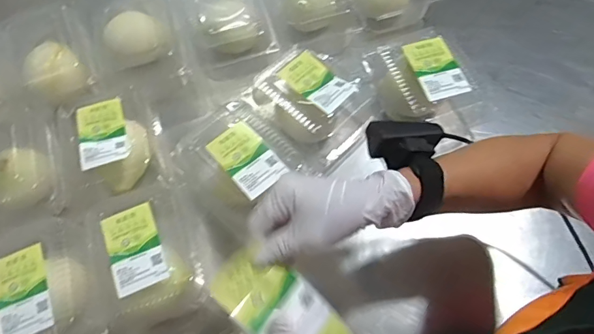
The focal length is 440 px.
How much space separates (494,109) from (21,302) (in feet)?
2.269

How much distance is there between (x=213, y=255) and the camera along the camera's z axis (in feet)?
1.973

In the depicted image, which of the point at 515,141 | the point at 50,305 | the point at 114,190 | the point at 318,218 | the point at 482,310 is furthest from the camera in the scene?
the point at 482,310

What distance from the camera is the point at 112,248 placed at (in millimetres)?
514

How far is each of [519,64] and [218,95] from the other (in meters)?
0.506

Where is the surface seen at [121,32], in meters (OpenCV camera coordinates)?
(-0.270, -0.206, 0.669)

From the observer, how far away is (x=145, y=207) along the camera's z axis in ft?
1.752

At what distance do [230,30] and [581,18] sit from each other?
0.609 meters

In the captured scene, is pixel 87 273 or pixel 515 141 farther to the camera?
pixel 87 273

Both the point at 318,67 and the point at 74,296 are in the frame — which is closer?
the point at 74,296

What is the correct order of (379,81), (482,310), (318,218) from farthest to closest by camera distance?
(482,310), (379,81), (318,218)

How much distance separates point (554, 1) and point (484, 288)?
53.7 centimetres

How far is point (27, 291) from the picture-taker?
496mm

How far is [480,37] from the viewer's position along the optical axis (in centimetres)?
75.5

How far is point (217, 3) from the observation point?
2.298ft

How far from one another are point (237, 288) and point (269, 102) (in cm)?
32.3

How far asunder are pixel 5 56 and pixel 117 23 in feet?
0.619

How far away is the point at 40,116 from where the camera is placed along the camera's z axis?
0.660 metres

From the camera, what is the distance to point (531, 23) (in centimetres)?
76.5

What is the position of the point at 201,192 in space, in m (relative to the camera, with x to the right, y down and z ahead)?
(-0.127, 0.033, 0.579)

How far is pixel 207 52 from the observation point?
2.397ft

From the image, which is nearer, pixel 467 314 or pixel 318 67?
pixel 318 67

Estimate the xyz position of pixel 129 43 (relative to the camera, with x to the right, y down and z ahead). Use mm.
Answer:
(-258, -191, 673)
